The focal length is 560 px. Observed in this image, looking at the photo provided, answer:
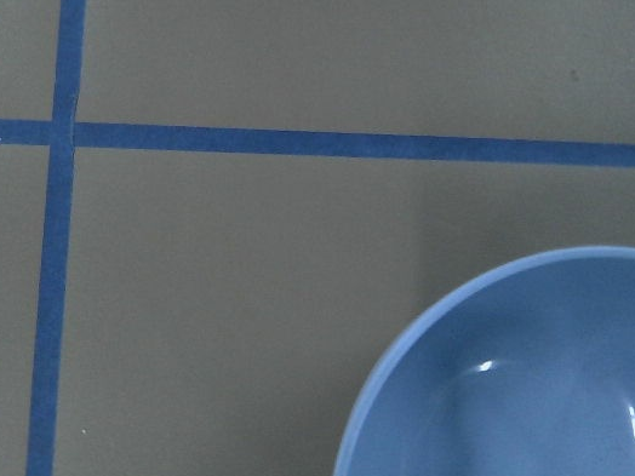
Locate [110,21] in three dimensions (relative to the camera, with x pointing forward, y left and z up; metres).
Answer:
(0.221, 0.083, 0.087)

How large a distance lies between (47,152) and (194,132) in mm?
58

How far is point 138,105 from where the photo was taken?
220 mm

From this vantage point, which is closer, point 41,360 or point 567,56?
point 41,360

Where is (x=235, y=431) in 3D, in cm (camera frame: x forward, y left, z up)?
(21.7, 3.2, -7.5)

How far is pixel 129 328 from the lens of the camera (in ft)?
0.71

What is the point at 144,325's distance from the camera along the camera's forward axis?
0.22m

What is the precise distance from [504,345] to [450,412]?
0.03 m

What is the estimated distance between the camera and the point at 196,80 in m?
0.22

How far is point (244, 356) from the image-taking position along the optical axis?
0.22 metres

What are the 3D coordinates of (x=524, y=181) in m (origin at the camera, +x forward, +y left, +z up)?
(0.230, -0.083, 0.023)

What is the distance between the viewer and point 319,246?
0.22 meters

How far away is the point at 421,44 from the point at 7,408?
0.22m

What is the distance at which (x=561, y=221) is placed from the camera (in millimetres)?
231

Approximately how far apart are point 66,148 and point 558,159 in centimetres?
19.7

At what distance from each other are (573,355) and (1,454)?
0.22m

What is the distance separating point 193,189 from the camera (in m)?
0.22

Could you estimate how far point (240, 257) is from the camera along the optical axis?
0.22m

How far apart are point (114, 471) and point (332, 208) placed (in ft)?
0.43
